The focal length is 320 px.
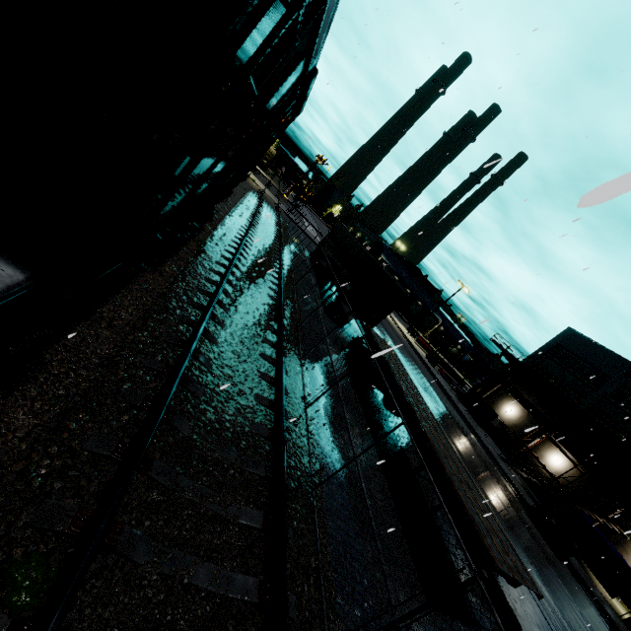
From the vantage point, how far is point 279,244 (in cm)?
1878

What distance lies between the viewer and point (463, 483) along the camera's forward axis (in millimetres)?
8273

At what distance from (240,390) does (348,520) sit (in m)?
3.12

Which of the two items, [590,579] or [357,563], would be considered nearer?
[357,563]

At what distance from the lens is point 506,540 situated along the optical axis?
757 centimetres

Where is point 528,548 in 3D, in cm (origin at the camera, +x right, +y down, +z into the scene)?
(963, 1052, 1423)

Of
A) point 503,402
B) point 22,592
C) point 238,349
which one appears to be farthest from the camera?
point 503,402

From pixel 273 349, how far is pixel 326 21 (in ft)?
20.9

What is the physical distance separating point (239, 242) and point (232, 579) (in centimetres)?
1127

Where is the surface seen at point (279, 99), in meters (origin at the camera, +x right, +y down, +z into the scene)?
(-0.62, -3.72, 5.43)

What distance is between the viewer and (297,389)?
25.1ft

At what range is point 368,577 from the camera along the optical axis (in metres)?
5.21

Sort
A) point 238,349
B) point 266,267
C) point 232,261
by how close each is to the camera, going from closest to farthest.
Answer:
point 238,349
point 232,261
point 266,267

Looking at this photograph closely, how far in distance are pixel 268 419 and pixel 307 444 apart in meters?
1.08

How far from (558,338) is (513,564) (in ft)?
132

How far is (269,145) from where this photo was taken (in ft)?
37.2

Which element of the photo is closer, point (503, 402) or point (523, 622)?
point (523, 622)

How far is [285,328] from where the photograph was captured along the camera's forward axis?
32.1 ft

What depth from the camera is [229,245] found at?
37.7 feet

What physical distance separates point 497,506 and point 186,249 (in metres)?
17.9

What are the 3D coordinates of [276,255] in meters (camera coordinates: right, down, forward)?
(-2.00, -3.07, 16.23)

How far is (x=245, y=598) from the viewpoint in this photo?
3.33m
